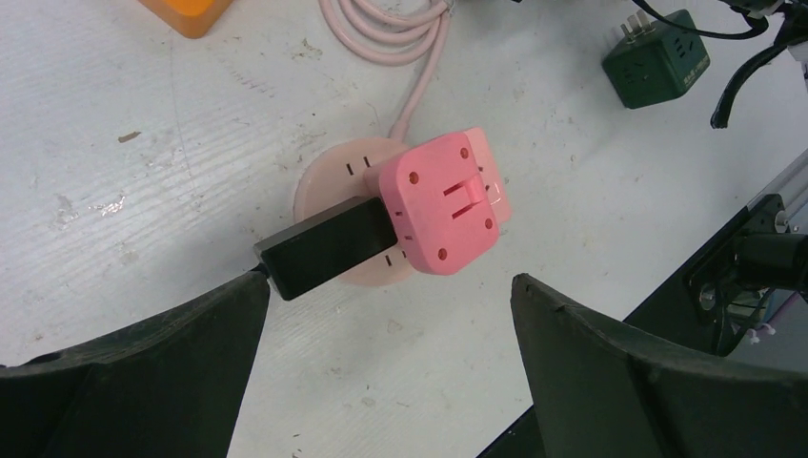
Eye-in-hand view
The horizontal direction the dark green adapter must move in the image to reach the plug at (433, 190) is left.
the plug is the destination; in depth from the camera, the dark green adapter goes closer
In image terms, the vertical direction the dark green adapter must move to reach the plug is down.
